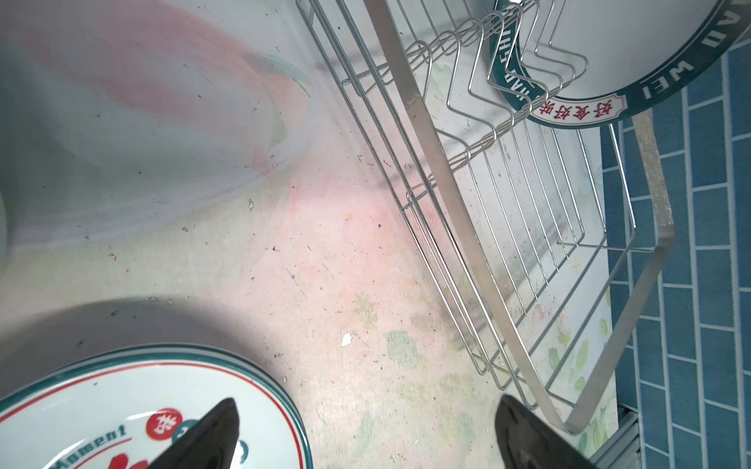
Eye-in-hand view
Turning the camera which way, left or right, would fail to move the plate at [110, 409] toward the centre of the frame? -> right
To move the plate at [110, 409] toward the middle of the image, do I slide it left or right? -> right
